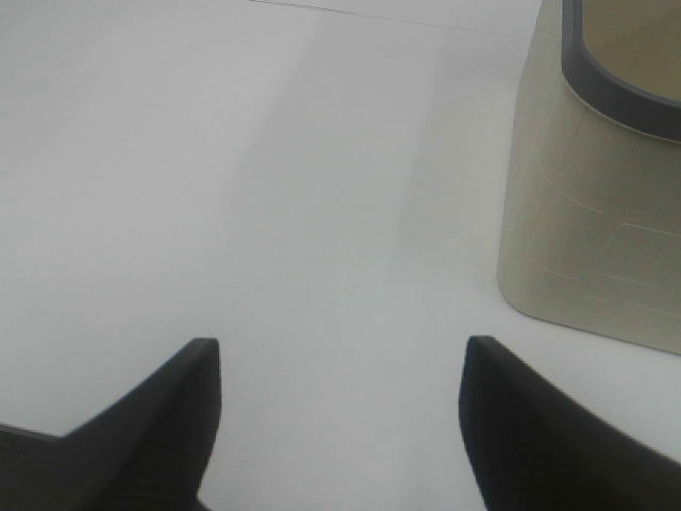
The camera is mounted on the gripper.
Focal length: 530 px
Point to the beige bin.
(596,213)
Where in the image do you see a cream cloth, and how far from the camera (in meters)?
Cream cloth not found.
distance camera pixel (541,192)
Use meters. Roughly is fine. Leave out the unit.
0.33
